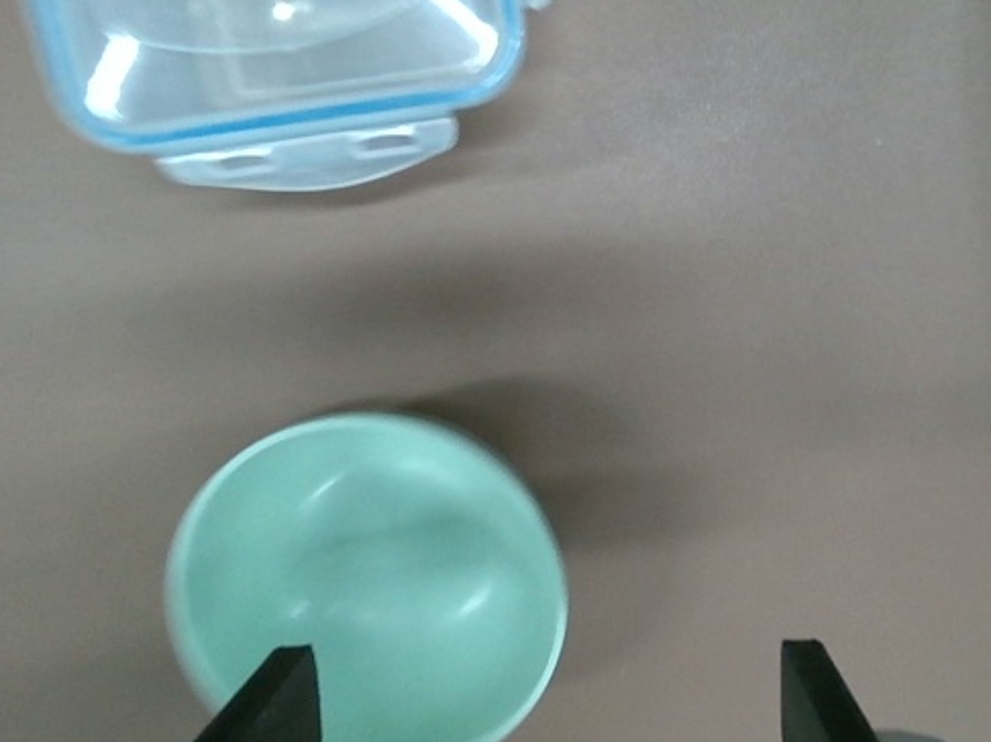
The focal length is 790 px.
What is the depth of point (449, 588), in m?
0.310
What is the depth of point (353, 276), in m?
0.290
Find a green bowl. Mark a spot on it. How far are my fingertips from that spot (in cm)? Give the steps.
Where the fingertips would meet: pixel (550, 657), depth ~ 16.4 cm
Green bowl: pixel (374, 541), depth ~ 30.7 cm
Ahead = object depth - fingertip depth = 30.7 - 16.4 = 14.3 cm
Right of the fingertips ~ -7.8 cm
Down from the fingertips ~ 0.7 cm
Distance = sqrt(ahead**2 + right**2 + down**2) = sqrt(14.3**2 + (-7.8)**2 + 0.7**2) = 16.3 cm
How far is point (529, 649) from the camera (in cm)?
29.1
